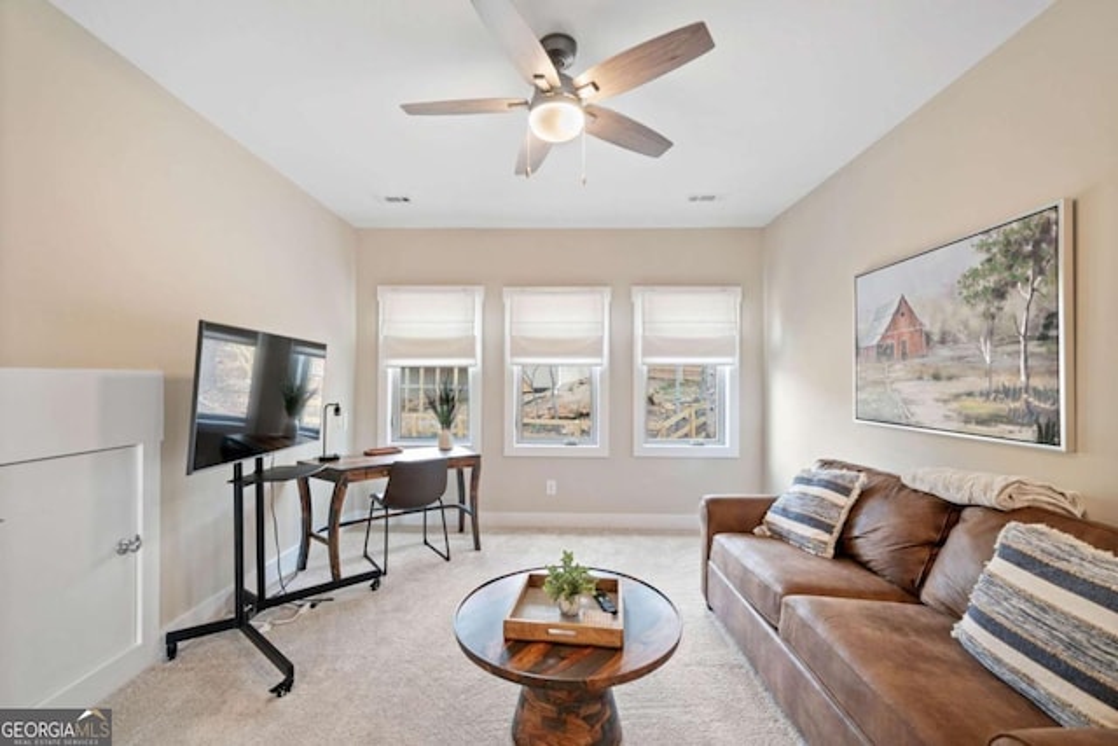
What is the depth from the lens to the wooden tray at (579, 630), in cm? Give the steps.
Edges: (503, 622), (624, 631)
Physical span parallel to the image plane ≈ 40.0 cm
Span in pixels = √((624 − 503)² + (631 − 622)²) = 121 px
Focal length ≈ 470 px
Distance = focal length × physical span ÷ span in pixels = 470 × 40.0 ÷ 121 = 155.4 cm
